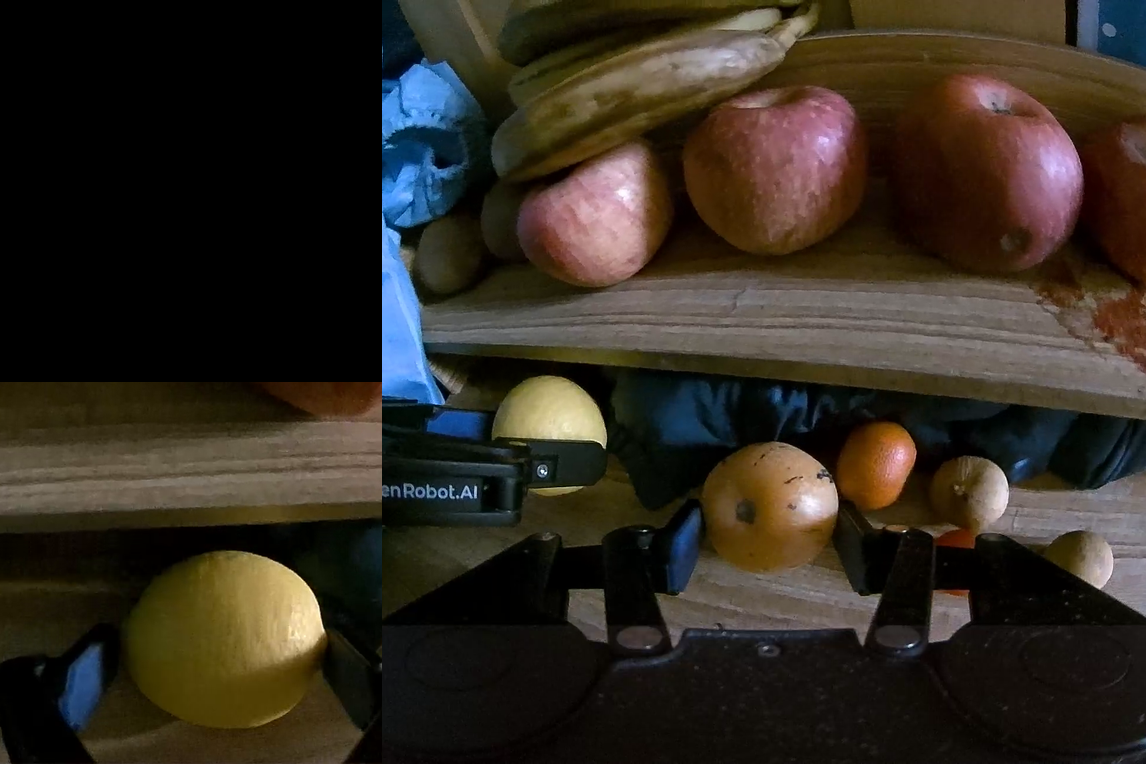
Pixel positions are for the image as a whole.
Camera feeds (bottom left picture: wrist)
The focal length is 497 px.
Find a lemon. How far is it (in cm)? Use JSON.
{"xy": [226, 637], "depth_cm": 12.7}
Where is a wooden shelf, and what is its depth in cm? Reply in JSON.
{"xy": [216, 454], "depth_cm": 14.1}
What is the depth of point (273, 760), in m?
0.161
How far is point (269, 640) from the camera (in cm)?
12.8
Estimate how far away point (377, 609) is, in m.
0.180
